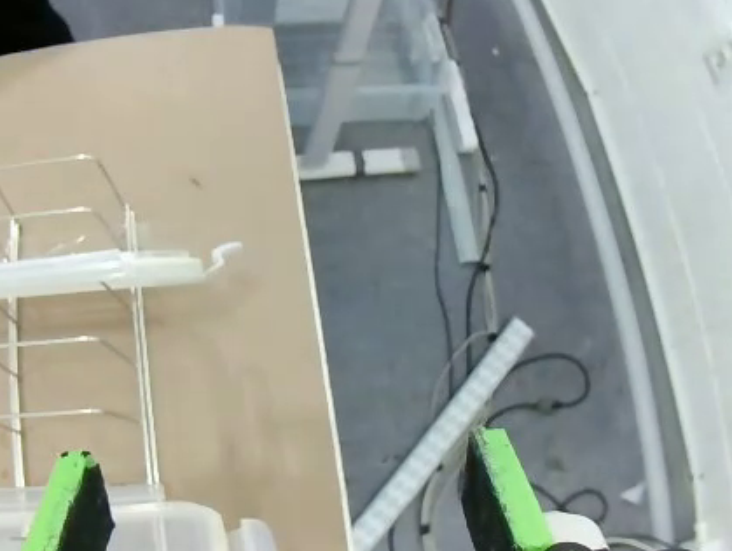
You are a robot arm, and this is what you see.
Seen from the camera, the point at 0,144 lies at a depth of 16.7 inches.
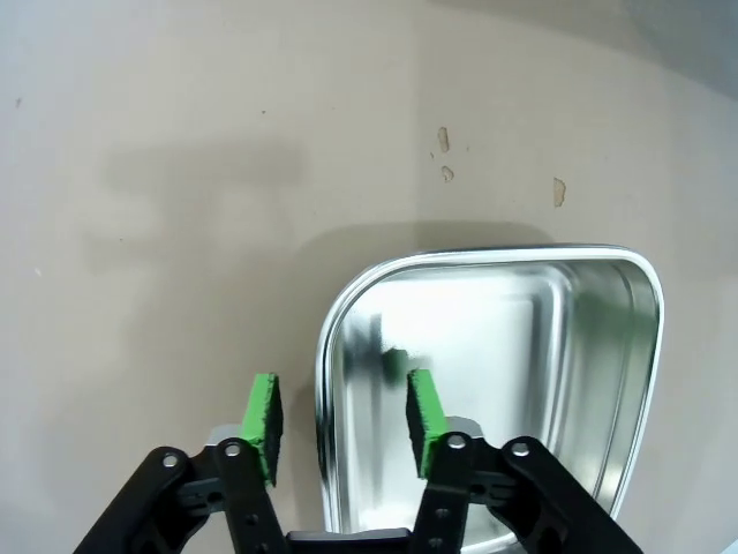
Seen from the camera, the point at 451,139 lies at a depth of 6.3 inches.
